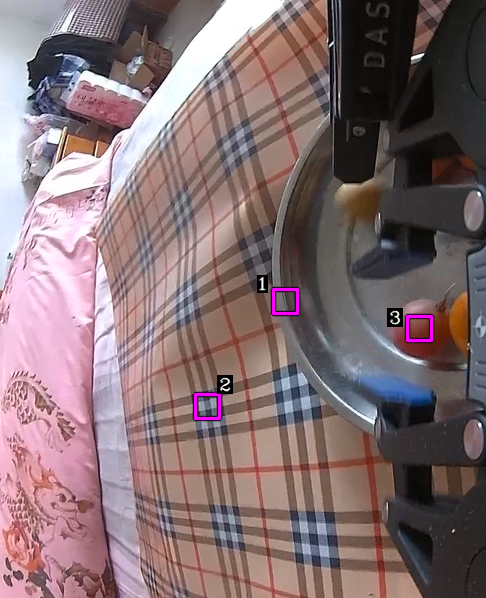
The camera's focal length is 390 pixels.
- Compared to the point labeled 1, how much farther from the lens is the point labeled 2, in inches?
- ~3.6 in.
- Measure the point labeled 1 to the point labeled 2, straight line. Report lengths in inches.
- ~5.5 in.
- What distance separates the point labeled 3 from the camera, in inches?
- ~6.9 in.
